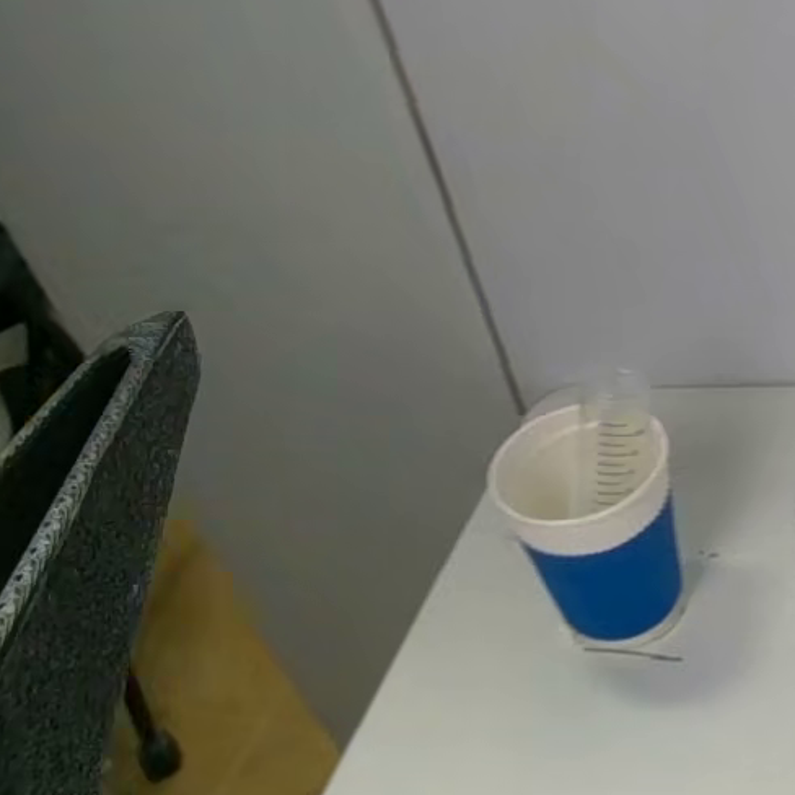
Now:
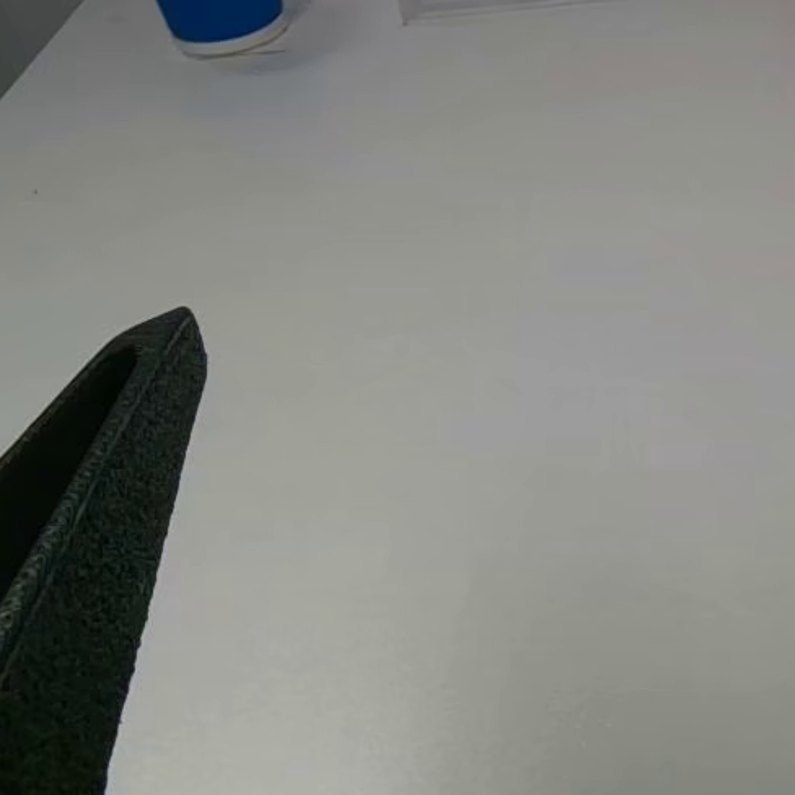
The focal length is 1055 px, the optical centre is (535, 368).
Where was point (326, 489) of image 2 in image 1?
out of view
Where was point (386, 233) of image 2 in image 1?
out of view
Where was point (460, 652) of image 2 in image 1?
out of view
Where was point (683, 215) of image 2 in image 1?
out of view
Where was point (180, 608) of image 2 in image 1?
out of view
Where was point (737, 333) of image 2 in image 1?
out of view
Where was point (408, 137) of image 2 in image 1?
out of view
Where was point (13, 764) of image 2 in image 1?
on the gripper
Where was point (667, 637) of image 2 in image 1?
out of view
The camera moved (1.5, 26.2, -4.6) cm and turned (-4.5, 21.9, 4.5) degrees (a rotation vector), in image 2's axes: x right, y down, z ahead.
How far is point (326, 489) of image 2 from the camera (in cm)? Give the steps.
Match in image 1: out of view, so can't triangulate
Depth by eye ≈ 29.6 cm
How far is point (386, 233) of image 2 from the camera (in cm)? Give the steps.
Match in image 1: out of view, so can't triangulate
Depth by eye ≈ 39.4 cm
